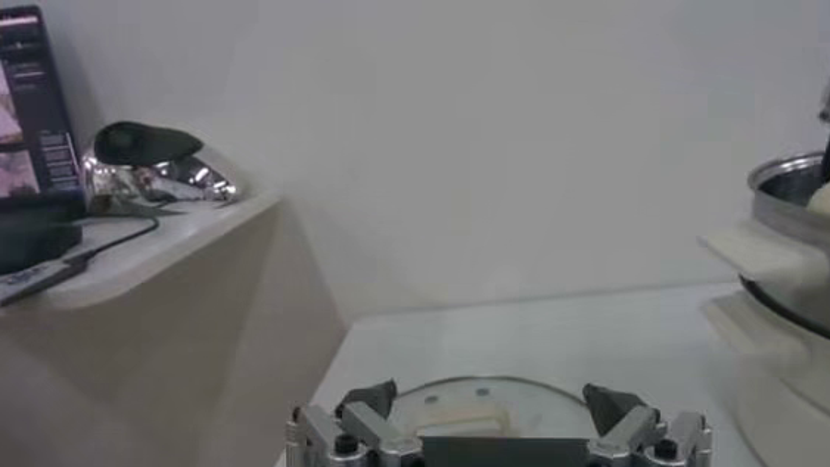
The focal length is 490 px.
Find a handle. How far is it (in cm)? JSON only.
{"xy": [771, 258], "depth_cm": 28.9}
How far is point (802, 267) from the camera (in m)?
0.28
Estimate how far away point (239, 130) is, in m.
0.64
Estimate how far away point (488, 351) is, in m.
0.60
